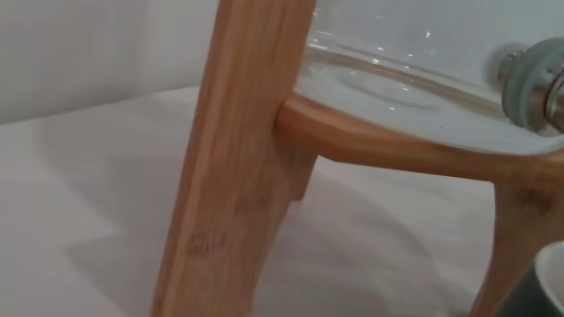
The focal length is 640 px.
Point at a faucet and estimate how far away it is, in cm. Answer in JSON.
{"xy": [534, 88], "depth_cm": 21.3}
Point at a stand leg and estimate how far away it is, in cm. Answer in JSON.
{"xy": [235, 150], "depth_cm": 22.6}
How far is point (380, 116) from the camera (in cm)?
23.4
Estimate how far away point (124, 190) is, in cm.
34.8
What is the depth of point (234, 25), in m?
0.207
